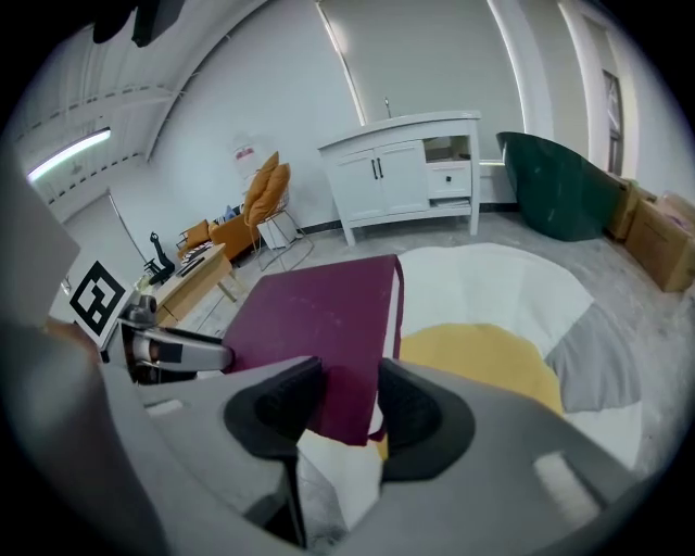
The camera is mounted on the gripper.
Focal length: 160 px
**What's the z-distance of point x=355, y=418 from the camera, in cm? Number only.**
8.4

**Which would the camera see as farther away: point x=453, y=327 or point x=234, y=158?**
point x=234, y=158

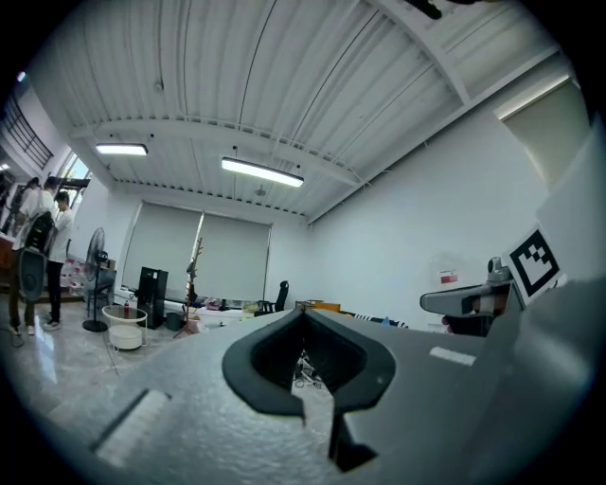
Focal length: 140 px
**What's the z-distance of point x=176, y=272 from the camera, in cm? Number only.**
254.4

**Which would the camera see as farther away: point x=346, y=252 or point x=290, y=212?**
point x=290, y=212

